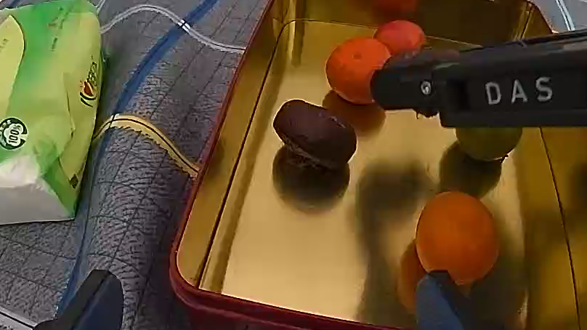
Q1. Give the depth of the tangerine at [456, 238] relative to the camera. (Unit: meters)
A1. Approximately 0.163 m.

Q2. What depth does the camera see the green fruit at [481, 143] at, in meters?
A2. Approximately 0.213 m.

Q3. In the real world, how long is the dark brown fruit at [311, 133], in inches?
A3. Approximately 1.6 in.

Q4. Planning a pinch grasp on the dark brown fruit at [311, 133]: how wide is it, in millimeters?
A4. Approximately 25 mm.

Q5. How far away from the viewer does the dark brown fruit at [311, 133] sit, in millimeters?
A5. Approximately 201 mm.

